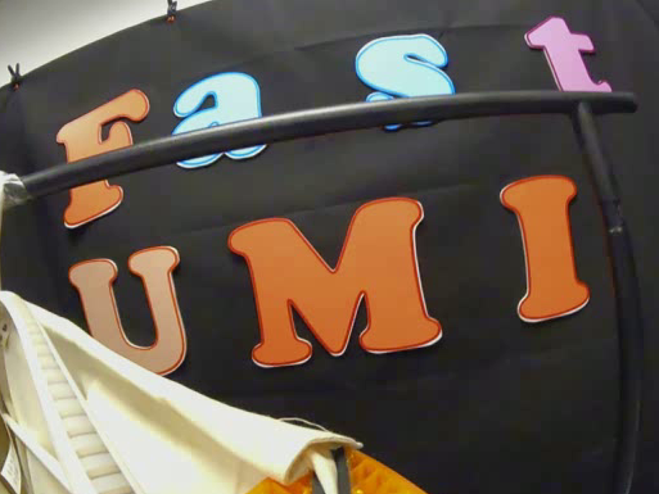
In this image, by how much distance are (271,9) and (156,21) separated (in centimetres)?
36.1

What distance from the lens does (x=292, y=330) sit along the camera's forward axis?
2.596ft

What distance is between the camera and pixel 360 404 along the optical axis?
2.512ft

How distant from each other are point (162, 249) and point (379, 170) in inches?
19.55

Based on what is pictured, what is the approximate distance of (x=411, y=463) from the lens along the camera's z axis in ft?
2.44

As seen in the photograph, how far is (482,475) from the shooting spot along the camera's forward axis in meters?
0.72

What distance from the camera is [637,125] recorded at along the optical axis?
2.329 ft

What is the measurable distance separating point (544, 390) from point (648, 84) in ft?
2.84

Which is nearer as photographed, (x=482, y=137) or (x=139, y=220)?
(x=482, y=137)

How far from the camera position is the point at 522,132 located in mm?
753

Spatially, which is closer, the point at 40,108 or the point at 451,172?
the point at 451,172

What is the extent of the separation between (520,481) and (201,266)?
906mm

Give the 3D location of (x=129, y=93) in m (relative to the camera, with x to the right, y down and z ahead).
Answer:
(-0.519, -0.461, 0.911)

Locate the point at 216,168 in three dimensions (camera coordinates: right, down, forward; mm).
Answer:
(-244, -193, 850)

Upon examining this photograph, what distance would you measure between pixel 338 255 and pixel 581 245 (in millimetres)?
503

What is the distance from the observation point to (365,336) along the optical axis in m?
0.77

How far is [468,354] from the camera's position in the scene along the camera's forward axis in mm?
745

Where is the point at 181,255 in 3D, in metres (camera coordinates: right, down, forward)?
(-0.316, 0.021, 0.837)

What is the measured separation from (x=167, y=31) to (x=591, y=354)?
139.1 centimetres

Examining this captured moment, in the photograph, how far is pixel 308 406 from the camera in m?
0.78

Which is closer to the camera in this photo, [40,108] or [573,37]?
[573,37]
